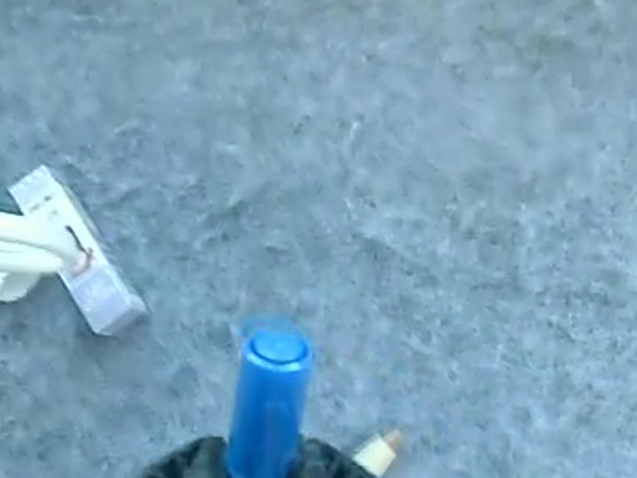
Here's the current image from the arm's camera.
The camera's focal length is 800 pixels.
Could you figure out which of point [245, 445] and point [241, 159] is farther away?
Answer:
Point [241, 159]
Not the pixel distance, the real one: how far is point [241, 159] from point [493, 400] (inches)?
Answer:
Approximately 4.5 in
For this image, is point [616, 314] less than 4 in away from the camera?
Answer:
No
